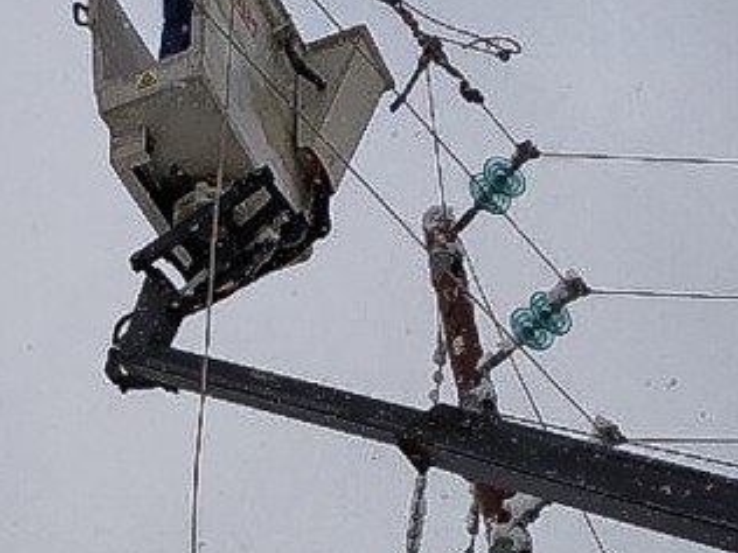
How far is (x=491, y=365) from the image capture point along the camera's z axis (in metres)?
8.32

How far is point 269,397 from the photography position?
5.99 m

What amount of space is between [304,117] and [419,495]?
2.42 meters

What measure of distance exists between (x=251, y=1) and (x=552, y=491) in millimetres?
2891

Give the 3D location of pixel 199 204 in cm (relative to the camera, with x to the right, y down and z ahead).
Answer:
(-75, -32, 656)

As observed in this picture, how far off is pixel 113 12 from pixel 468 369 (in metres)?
3.07

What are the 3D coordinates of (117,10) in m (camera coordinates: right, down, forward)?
(-1.18, -1.25, 6.88)

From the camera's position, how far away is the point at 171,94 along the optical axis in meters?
6.32

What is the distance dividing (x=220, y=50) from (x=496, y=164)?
2959 mm

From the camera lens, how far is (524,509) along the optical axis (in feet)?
25.8

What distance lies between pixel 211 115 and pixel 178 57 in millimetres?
289

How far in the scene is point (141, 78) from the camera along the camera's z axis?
20.9 ft

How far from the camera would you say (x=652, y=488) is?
5038 millimetres

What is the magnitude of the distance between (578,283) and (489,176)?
133 cm

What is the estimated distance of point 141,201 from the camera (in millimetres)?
6722

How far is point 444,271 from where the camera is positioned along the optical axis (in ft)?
30.6

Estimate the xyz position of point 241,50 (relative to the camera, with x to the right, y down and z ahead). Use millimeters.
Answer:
(-575, -1022, 6651)

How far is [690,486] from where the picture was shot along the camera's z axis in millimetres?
4988
